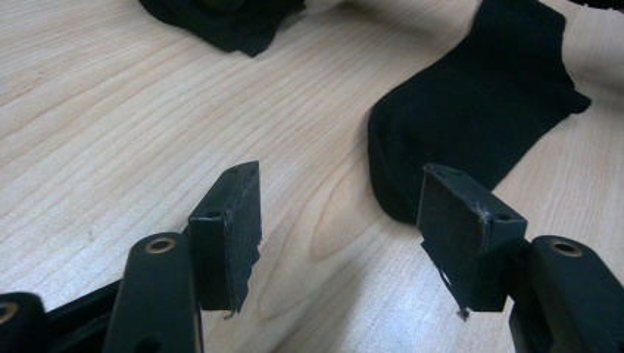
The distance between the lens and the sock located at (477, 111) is 186 mm.
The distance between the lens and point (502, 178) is 164 mm.
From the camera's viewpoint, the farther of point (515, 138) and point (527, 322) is point (515, 138).
